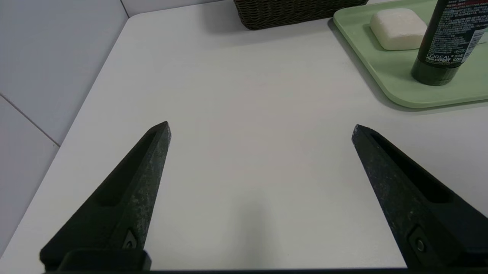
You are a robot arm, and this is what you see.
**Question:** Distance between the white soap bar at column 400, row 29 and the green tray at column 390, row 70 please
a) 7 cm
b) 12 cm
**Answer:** a) 7 cm

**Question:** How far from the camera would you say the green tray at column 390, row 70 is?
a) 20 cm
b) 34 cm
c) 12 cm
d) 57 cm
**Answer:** b) 34 cm

